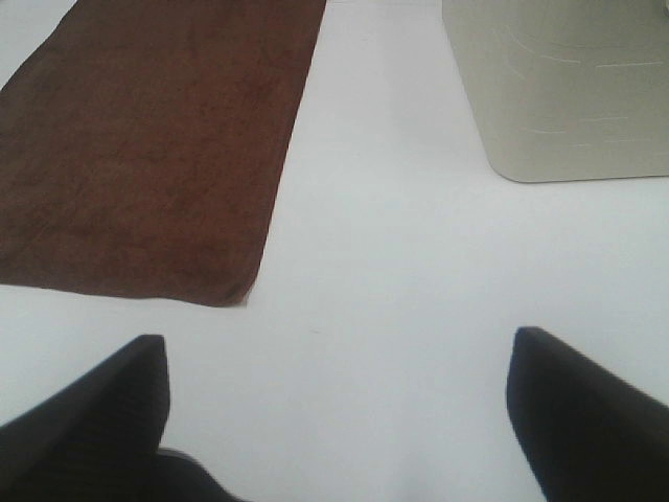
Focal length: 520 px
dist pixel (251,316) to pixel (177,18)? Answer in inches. 17.0 in
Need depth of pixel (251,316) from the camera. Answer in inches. 15.3 in
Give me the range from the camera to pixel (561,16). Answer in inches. 13.3 in
